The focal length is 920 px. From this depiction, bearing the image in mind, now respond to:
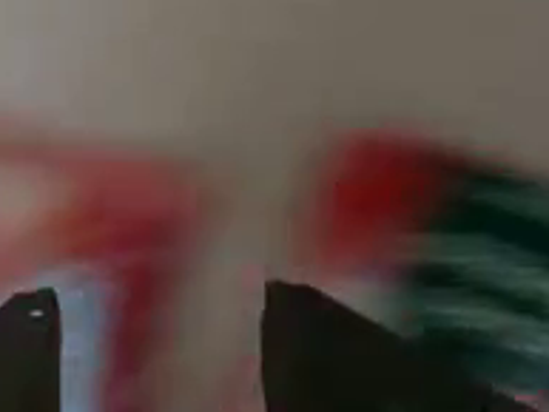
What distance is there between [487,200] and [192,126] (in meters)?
0.037

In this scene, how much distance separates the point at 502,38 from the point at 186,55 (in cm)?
3.7

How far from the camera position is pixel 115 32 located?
0.117 metres

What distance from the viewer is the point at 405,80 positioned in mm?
115

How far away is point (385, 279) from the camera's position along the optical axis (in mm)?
125

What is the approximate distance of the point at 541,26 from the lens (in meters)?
0.111

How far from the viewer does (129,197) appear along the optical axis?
0.126m

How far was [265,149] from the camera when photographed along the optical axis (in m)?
0.121

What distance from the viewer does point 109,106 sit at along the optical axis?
12.1 cm

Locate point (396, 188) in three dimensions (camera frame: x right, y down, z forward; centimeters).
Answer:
(1.4, -0.2, 12.1)

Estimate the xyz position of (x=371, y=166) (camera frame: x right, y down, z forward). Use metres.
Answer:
(0.011, -0.005, 0.120)

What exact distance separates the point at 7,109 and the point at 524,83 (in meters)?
0.065

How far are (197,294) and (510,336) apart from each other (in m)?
0.040

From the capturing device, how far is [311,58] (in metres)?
0.116

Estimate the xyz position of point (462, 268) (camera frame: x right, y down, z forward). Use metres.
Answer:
(0.022, 0.008, 0.123)

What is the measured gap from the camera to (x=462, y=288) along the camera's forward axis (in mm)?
124

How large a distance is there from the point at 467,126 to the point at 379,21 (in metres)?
0.016

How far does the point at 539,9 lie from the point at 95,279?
0.220 ft
